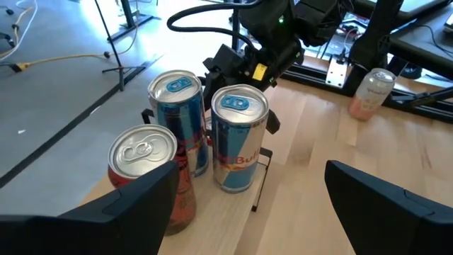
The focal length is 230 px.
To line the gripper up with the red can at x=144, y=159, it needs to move 76 millimeters to the left.
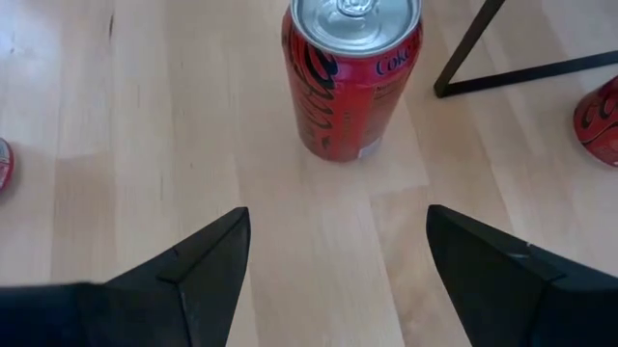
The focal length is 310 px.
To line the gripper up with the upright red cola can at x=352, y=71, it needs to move 9 millimeters to the right.
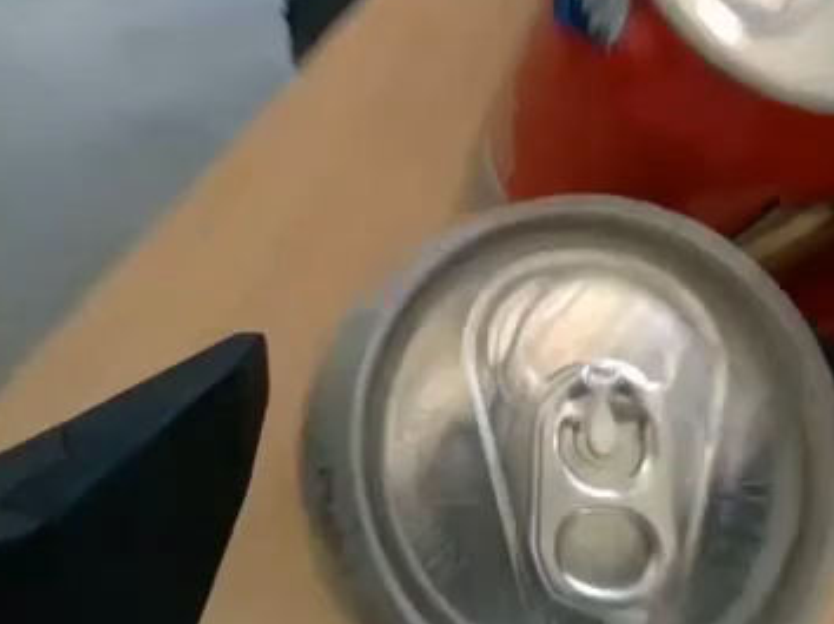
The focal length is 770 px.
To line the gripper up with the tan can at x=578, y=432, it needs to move 4 millimeters to the right.
